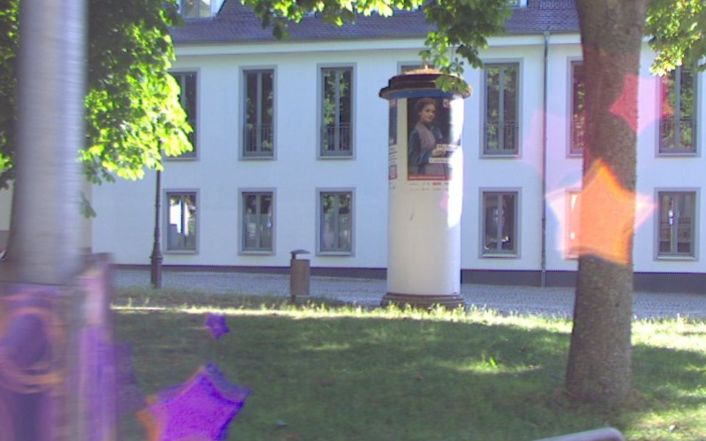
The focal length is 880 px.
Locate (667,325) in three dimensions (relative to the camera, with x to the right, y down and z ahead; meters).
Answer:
(4.39, 1.42, 12.34)

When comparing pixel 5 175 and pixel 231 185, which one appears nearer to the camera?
pixel 5 175

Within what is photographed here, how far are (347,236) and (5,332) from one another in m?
19.9

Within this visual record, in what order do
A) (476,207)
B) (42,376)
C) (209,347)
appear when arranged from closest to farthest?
(42,376)
(209,347)
(476,207)

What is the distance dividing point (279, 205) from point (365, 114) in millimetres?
3793

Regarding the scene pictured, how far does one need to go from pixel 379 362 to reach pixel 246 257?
2016cm

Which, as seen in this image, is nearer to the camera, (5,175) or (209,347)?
(209,347)

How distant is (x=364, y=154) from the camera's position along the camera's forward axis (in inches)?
1053

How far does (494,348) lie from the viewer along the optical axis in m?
8.85

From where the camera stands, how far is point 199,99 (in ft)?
90.5

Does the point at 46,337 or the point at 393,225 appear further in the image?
the point at 393,225

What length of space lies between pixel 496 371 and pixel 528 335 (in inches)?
90.0

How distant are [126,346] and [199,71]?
2127 cm

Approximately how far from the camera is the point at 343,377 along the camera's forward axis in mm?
6827

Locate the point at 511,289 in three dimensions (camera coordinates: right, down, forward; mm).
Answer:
(4050, 1715, 22523)

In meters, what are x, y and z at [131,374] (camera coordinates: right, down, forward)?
(-1.58, 1.06, 6.19)

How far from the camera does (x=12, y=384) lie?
5.72 metres

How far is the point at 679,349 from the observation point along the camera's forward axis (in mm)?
9724

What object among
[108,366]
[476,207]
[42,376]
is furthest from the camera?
[476,207]

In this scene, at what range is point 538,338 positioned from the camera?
9731 mm

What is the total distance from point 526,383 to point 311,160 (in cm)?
2020

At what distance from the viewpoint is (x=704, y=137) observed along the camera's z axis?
25136mm

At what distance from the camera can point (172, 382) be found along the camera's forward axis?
6109 millimetres
